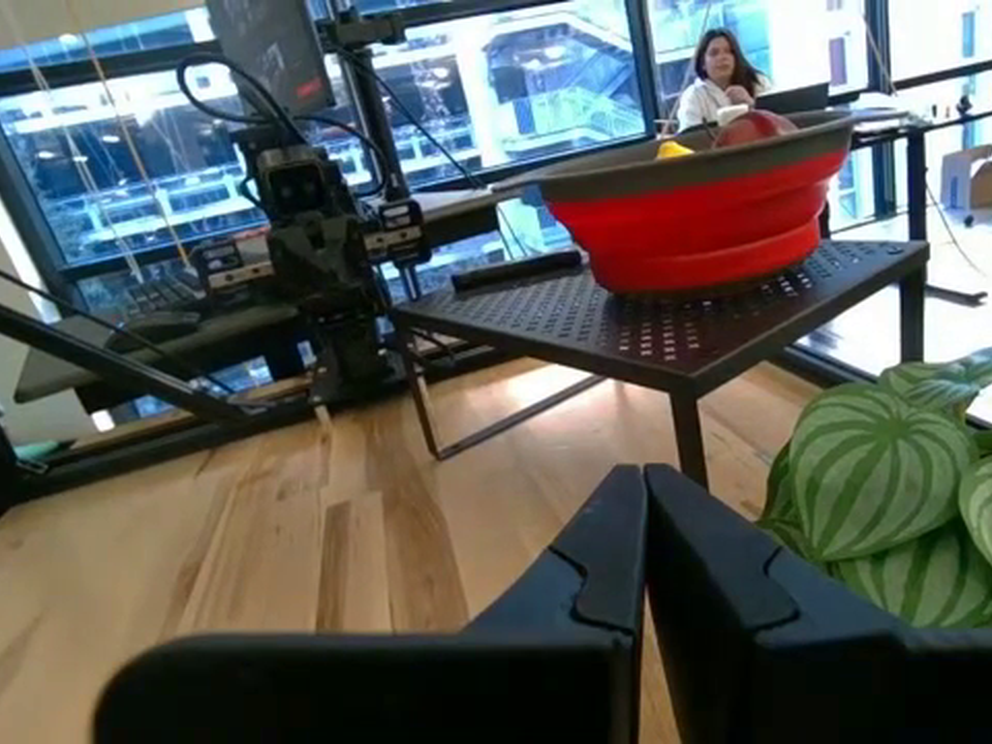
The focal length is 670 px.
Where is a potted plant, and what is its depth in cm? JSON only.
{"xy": [984, 528], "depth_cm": 18.3}
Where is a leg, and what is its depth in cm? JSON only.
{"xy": [683, 401], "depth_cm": 29.4}
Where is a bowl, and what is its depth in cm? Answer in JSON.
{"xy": [695, 220], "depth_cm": 34.1}
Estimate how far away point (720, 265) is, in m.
0.361
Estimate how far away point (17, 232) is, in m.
3.076
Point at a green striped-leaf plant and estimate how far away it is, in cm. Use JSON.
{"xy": [885, 453], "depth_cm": 21.0}
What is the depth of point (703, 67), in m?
3.074
